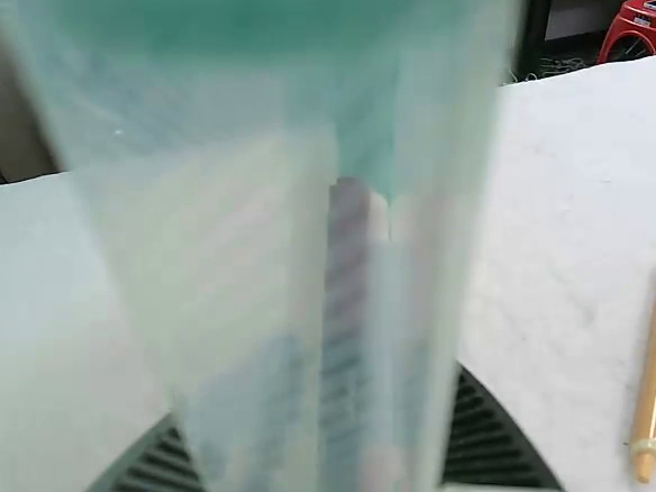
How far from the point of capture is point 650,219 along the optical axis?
28.8cm

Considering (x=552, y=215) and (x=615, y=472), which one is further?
(x=552, y=215)

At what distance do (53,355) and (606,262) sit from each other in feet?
0.916

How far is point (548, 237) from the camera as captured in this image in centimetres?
28.2

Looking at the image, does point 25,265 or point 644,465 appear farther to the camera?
point 25,265

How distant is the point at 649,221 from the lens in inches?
11.31

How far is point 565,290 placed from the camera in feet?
0.837

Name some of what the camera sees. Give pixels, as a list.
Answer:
- pouch (245, 260)

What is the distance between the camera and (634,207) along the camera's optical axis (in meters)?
0.296

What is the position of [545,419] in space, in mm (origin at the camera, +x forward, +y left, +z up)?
(208, -87, -69)

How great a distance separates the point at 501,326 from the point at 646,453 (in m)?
0.071

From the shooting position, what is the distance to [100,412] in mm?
220

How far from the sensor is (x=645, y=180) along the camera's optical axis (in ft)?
1.024

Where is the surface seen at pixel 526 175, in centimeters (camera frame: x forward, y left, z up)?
(31.8, -12.1, 4.3)

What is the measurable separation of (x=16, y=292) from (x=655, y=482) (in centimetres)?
30.5

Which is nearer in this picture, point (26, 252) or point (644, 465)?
point (644, 465)

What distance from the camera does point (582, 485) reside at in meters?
0.190

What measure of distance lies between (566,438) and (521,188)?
6.09 inches
